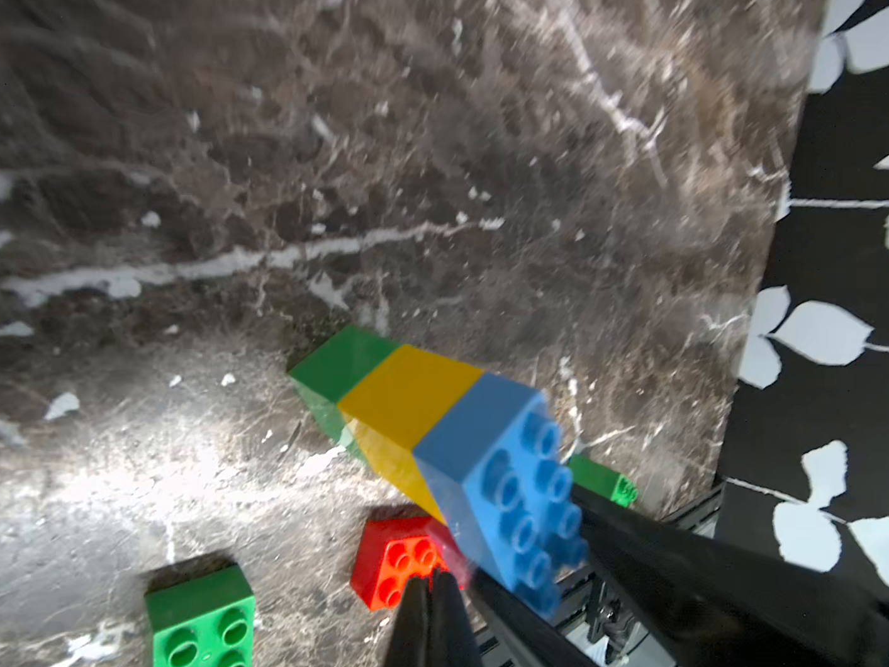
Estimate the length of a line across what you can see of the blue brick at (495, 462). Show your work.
Physical size ≈ 5.0 cm
Edges: (463, 396), (552, 576)
Apparent size = √((552 − 463)² + (576 − 396)²) = 201 px
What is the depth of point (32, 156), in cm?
10.8
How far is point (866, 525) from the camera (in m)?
0.555
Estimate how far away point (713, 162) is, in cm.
39.3
